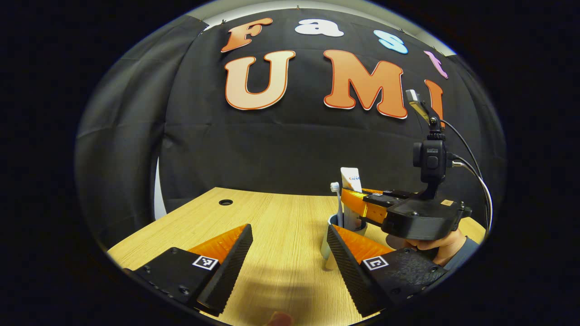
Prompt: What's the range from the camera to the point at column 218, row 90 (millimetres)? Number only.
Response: 532

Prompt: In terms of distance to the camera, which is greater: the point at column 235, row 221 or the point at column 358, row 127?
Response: point at column 358, row 127

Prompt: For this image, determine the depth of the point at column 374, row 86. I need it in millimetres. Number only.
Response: 441

